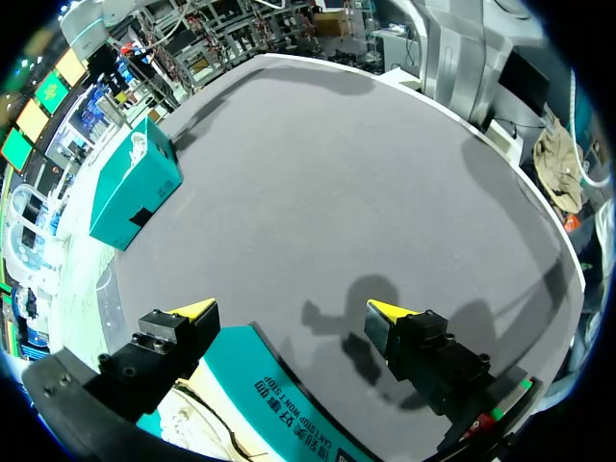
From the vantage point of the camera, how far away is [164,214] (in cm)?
43.5

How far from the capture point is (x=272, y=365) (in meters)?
0.24

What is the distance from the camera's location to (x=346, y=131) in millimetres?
387

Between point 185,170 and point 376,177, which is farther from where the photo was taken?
point 185,170

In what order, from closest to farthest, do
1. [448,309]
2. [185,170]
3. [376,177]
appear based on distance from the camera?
[448,309] < [376,177] < [185,170]

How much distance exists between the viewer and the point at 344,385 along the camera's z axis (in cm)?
22.1

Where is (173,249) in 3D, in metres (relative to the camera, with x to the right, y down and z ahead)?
(-0.279, 0.042, 0.382)

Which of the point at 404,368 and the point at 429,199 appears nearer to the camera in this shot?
the point at 404,368

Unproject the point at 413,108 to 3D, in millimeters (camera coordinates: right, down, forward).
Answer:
(274, -300, 378)

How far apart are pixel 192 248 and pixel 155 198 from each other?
20.9cm

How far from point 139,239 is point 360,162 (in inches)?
23.02

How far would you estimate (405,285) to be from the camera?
0.26 m

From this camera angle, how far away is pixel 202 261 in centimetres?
35.2

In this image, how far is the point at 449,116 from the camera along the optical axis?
1.140 feet

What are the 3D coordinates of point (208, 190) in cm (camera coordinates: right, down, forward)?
(-20.9, -9.1, 41.8)

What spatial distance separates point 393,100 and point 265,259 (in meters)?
0.48

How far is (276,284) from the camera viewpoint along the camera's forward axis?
0.30 m

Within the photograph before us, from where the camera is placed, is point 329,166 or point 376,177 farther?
point 329,166

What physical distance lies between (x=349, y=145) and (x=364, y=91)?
8.93 inches

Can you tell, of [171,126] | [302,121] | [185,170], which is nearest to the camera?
[302,121]

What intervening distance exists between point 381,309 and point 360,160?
31.5cm

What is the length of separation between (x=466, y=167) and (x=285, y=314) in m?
0.43

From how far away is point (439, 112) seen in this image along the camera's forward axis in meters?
0.36
